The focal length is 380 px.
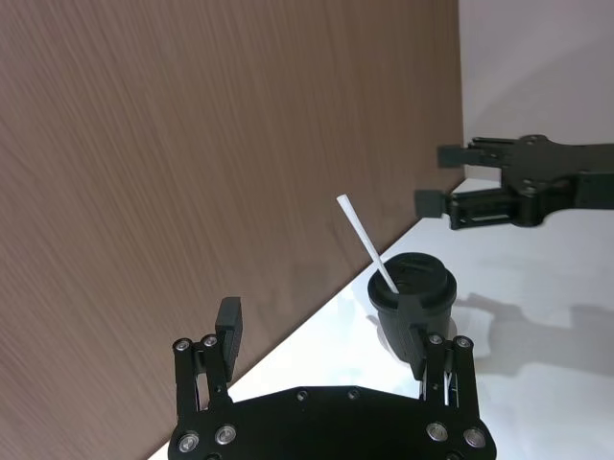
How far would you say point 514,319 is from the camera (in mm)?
444

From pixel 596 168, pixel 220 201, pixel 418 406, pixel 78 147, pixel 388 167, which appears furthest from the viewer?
pixel 388 167

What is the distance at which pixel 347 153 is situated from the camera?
52.0cm

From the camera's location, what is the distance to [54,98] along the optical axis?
0.274 m

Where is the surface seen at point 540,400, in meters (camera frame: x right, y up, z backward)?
(0.222, -0.160, -0.354)

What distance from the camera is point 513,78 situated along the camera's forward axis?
2.108 feet

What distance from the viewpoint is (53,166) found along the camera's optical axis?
0.927 ft

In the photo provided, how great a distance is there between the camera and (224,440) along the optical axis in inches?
5.45

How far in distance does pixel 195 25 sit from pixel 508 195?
296 millimetres

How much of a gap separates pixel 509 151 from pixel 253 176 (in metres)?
0.253

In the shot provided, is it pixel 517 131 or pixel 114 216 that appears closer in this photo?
pixel 114 216

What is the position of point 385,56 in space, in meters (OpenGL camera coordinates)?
(0.112, 0.249, -0.531)

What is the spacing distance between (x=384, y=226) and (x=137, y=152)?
0.411 metres

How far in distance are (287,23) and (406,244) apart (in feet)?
1.262

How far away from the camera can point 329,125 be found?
48.4 cm

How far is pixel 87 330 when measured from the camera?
326 millimetres

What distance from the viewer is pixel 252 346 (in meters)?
0.471

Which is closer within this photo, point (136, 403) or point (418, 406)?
point (418, 406)

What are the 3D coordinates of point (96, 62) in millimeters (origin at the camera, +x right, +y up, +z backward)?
(-162, 130, -288)

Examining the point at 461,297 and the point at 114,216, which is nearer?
the point at 114,216

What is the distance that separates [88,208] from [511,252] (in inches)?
21.38

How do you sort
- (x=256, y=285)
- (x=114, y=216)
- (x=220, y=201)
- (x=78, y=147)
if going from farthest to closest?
(x=256, y=285), (x=220, y=201), (x=114, y=216), (x=78, y=147)

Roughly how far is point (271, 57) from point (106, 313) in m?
0.302
